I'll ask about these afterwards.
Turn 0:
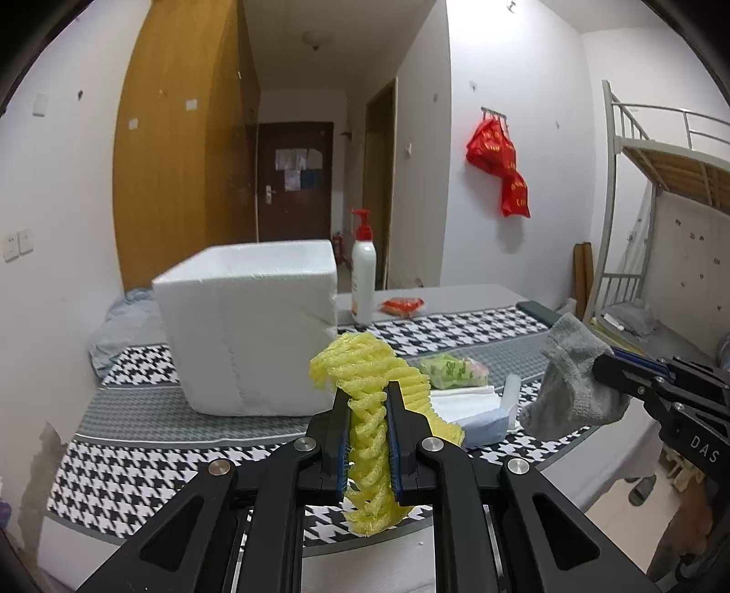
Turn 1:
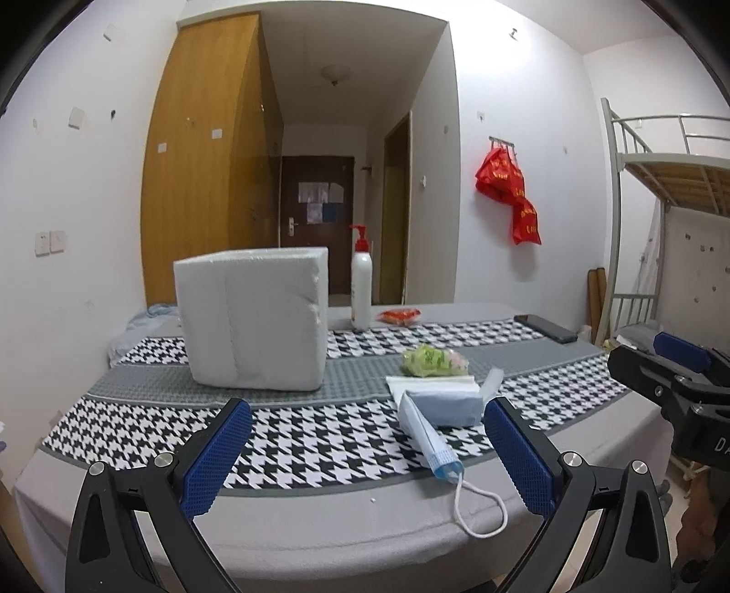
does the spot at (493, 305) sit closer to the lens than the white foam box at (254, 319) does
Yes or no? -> no
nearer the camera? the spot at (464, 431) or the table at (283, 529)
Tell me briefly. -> The table at (283, 529) is nearer.
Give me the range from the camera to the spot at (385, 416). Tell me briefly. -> The spot at (385, 416) sits about 0.289 metres away.
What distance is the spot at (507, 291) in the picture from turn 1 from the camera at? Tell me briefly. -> I'd estimate 1.657 metres.
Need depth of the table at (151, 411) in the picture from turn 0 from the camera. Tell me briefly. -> It's roughly 0.264 metres from the lens.
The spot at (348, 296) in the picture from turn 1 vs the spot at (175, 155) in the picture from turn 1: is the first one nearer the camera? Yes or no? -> no
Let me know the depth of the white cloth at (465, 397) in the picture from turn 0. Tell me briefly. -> Roughly 0.319 metres from the viewpoint.
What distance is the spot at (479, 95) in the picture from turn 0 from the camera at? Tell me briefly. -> It's 1.159 metres away.
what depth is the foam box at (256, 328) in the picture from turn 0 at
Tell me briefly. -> It's about 0.240 metres away.
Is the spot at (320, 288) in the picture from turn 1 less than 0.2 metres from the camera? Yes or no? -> no
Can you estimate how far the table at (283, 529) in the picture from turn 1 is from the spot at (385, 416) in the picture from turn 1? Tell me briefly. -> Approximately 0.166 metres.
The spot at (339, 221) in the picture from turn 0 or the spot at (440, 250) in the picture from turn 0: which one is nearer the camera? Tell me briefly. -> The spot at (440, 250) in the picture from turn 0 is nearer the lens.
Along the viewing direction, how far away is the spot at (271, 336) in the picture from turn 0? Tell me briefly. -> The camera is 0.246 metres from the spot at (271, 336) in the picture from turn 0.
